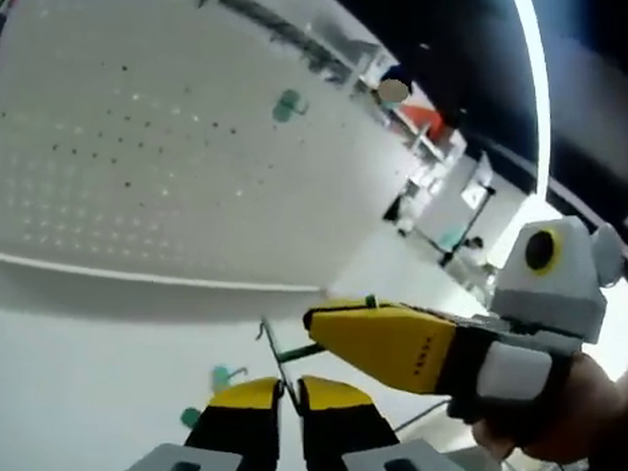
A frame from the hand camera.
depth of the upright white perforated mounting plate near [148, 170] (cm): 29.1
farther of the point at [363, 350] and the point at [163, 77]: point at [163, 77]
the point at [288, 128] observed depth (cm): 36.7
